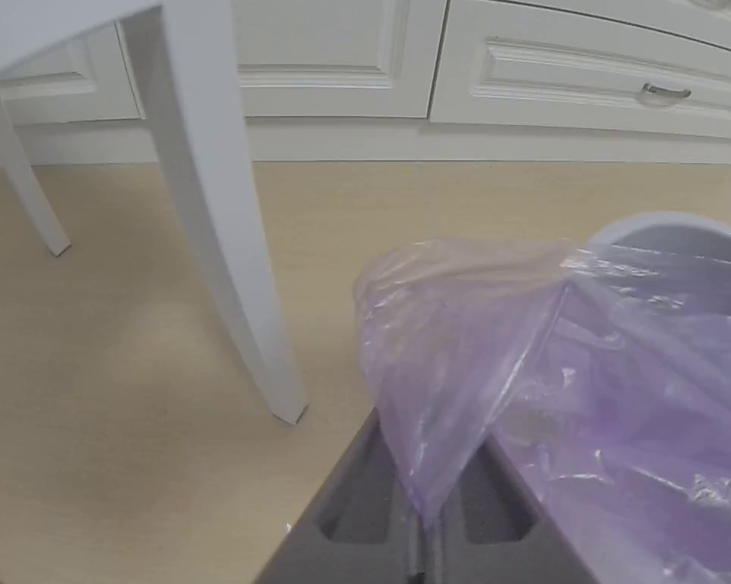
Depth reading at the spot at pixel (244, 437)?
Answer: 35.5 centimetres
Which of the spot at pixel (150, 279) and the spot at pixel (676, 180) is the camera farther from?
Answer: the spot at pixel (676, 180)
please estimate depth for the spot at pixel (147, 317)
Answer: 41.4 centimetres
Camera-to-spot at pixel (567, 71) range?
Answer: 43.9 centimetres
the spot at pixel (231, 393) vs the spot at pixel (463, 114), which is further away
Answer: the spot at pixel (463, 114)
